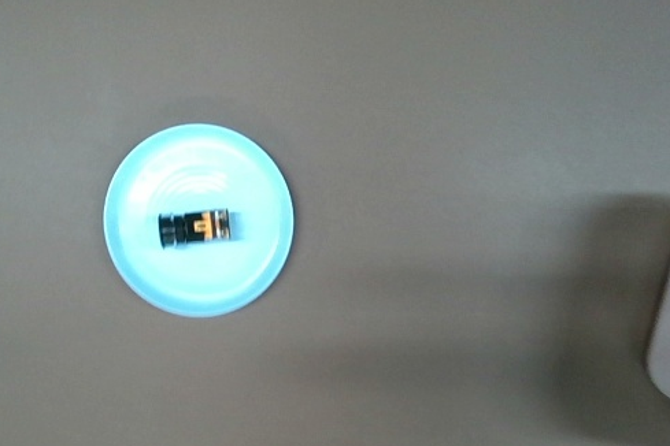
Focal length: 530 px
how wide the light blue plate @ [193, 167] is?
0.18 meters
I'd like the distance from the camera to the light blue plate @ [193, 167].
0.51 meters
